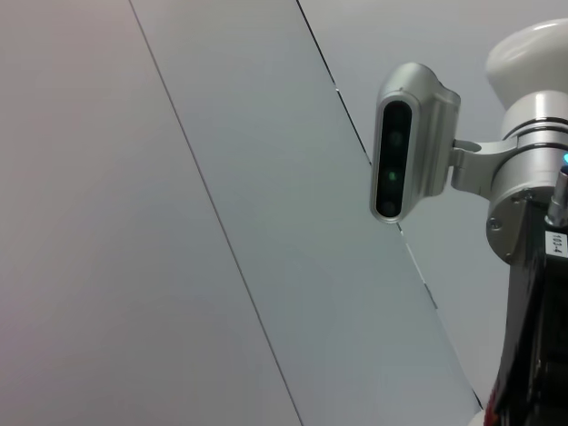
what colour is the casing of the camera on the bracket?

silver grey

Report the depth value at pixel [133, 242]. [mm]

Around 533 mm.

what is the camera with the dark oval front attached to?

it's attached to the rounded robot arm part next to it by a small bracket.

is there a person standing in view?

no, there's no person in view.

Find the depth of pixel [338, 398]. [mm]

Somewhere near 685 mm.

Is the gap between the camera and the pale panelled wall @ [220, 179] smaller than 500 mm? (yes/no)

no

